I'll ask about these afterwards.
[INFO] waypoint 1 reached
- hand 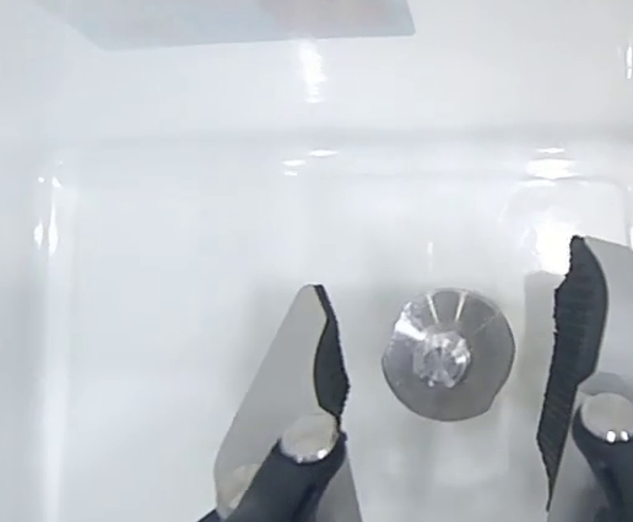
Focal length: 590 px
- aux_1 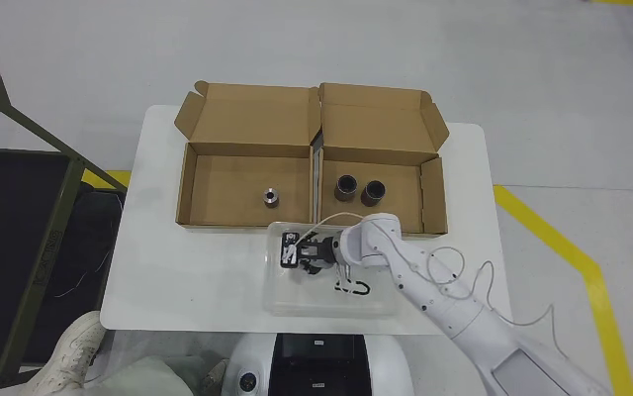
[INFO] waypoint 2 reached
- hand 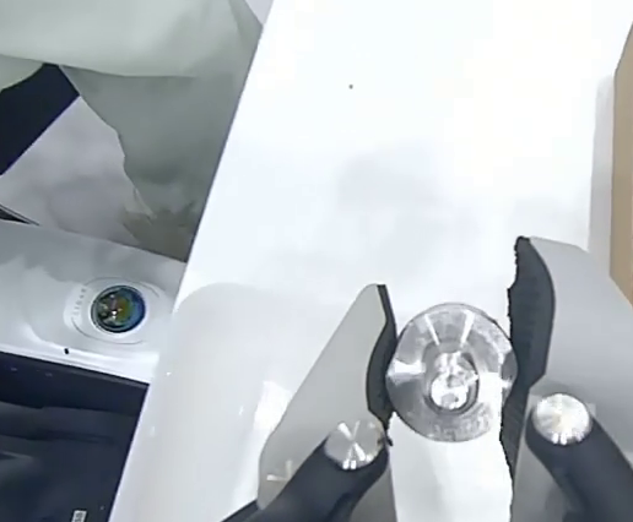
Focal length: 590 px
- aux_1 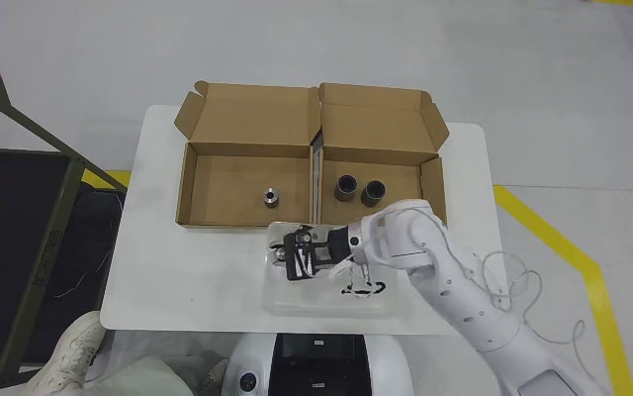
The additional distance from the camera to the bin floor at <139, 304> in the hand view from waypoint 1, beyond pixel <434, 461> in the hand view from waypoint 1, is 1.1 in.
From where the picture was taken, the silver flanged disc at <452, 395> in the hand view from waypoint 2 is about 4.2 in away.
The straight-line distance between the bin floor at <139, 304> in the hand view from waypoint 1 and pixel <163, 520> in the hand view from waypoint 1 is 2.3 in.
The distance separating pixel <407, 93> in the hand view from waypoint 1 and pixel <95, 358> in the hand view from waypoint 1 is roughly 4.4 in.
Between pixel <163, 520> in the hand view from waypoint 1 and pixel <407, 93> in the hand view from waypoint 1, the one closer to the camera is pixel <407, 93> in the hand view from waypoint 1.
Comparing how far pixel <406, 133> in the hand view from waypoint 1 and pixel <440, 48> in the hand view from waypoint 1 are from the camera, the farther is pixel <406, 133> in the hand view from waypoint 1.
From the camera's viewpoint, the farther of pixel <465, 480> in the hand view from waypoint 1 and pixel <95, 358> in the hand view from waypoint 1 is pixel <95, 358> in the hand view from waypoint 1.
